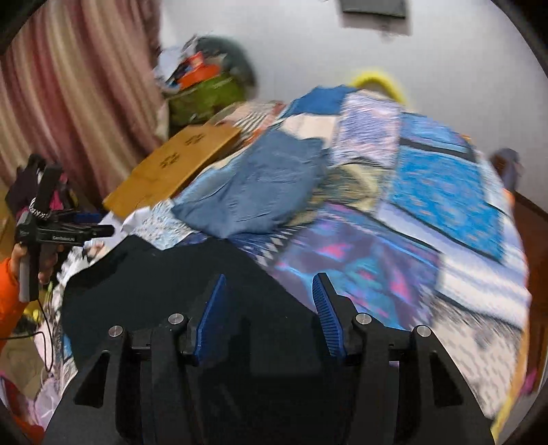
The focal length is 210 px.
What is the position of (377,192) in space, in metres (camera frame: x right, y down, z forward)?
(0.172, -0.054, 0.296)

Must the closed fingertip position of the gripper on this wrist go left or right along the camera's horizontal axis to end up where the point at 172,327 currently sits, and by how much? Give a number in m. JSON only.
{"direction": "left", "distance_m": 0.037}

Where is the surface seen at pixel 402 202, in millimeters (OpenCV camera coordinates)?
(213, -39, 286)

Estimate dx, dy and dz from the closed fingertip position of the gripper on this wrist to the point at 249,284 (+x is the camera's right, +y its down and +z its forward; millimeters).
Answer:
(-17, 15, 58)

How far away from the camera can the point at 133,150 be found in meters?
1.267

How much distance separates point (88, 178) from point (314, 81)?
1.696 meters

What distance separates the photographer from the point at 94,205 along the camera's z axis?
116.4cm

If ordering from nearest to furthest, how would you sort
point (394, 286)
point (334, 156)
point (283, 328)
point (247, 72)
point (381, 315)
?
point (283, 328) → point (381, 315) → point (394, 286) → point (334, 156) → point (247, 72)

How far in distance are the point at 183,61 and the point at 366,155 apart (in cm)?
164.4

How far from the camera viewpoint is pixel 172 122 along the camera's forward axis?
1.466m

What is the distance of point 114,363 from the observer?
0.148 ft

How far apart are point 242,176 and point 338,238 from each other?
11.25 inches

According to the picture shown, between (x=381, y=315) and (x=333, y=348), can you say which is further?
(x=381, y=315)

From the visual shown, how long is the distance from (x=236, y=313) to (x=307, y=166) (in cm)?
33.7

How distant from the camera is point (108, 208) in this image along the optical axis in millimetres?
579

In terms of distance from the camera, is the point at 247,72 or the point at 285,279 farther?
the point at 247,72

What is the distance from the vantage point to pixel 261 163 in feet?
1.519

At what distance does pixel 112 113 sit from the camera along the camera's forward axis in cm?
104.1

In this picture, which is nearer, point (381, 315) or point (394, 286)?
point (381, 315)

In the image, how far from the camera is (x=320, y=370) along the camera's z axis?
11.4 cm

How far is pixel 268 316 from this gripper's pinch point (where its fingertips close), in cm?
4.1

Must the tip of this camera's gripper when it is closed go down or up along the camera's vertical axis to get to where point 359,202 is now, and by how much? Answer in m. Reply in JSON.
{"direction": "up", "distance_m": 0.073}

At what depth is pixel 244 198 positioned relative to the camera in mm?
404

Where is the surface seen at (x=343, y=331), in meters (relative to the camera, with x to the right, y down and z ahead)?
(0.028, 0.039, 0.068)

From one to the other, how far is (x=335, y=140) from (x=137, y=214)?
1.746 feet

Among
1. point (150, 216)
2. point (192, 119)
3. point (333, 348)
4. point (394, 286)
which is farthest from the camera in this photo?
point (192, 119)

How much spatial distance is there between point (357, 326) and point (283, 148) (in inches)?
17.84
